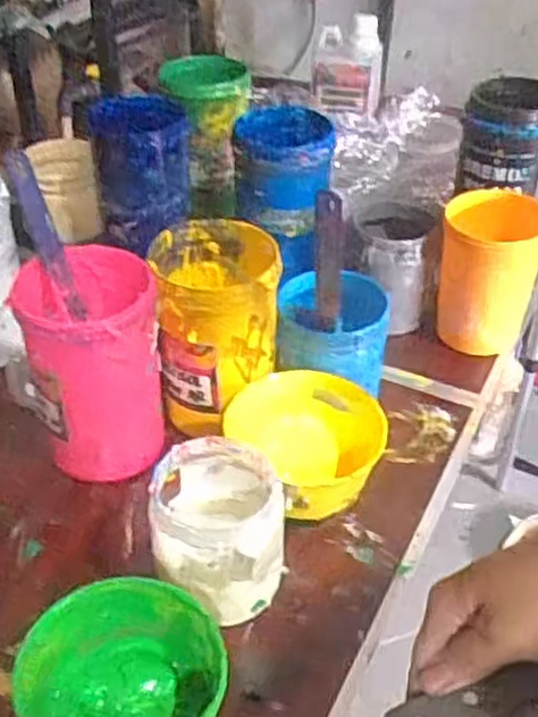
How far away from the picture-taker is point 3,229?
24.99 inches

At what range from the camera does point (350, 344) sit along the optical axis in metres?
0.590

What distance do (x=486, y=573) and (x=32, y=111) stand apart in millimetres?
1439

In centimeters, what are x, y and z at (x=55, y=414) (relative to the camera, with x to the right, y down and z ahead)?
(-15.4, 4.1, 56.1)

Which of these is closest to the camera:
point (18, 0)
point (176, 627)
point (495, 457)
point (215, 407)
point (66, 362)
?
point (176, 627)

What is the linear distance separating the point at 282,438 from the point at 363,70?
2.108ft

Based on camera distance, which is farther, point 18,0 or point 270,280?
point 18,0

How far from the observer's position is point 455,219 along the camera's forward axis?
72.7 cm

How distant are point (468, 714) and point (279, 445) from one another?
284 mm

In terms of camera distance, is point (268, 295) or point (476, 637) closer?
point (476, 637)

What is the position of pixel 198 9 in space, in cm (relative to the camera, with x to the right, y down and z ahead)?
(-12.6, -61.4, 142.4)

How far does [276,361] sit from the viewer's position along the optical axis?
60.3cm

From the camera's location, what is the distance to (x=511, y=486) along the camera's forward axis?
1.485 m

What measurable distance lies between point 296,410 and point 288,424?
0.043 ft

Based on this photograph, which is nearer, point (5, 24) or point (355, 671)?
point (355, 671)

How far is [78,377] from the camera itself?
53.2 centimetres

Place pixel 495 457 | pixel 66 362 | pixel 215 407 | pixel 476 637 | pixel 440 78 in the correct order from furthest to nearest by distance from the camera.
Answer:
pixel 440 78, pixel 495 457, pixel 215 407, pixel 66 362, pixel 476 637

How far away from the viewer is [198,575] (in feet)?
1.551

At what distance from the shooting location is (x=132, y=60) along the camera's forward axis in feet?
5.597

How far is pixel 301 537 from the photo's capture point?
0.561 meters

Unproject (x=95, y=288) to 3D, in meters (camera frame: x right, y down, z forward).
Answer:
(-0.127, -0.051, 0.578)

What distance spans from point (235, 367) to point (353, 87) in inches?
24.67

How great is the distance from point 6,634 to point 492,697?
12.56 inches
